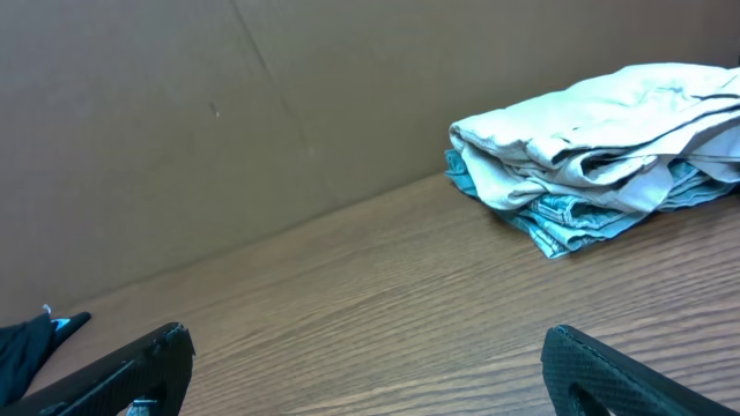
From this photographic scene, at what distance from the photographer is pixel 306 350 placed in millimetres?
376

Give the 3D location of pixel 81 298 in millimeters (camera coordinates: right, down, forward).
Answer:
(-573, 185, 746)

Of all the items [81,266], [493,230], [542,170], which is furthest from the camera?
[81,266]

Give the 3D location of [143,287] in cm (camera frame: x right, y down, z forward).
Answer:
(-41.7, 15.1, 69.7)

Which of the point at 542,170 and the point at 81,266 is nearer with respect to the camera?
the point at 542,170

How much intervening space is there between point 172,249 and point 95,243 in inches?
5.48

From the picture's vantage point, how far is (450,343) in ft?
1.033

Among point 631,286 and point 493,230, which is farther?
point 493,230

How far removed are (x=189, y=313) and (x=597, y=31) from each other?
0.702 m

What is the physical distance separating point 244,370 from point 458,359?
22.4 centimetres

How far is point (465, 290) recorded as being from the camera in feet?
1.187

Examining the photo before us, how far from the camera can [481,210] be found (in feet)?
1.539

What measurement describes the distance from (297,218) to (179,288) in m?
0.227

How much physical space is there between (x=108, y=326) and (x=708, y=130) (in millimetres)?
804

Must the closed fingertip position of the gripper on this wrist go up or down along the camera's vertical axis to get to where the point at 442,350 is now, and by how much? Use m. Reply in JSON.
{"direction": "down", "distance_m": 0.085}

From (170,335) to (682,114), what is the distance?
0.406m

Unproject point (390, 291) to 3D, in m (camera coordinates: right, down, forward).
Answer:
(0.025, 0.092, 0.404)

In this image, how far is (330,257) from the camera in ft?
1.709

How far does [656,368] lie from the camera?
9.29 inches

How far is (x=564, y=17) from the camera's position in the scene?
19.99 inches

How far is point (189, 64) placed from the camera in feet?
1.701

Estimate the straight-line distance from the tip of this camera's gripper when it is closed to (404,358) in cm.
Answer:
24.7

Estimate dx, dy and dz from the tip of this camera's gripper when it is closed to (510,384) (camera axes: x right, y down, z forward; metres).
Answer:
(0.102, 0.091, 0.169)

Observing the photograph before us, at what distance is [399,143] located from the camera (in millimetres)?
592

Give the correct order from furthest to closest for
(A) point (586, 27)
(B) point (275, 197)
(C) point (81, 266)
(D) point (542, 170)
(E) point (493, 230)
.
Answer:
(C) point (81, 266), (B) point (275, 197), (A) point (586, 27), (E) point (493, 230), (D) point (542, 170)

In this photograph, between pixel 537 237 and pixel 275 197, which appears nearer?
pixel 537 237

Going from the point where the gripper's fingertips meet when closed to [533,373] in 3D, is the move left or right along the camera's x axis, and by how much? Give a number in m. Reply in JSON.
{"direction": "right", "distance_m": 0.118}
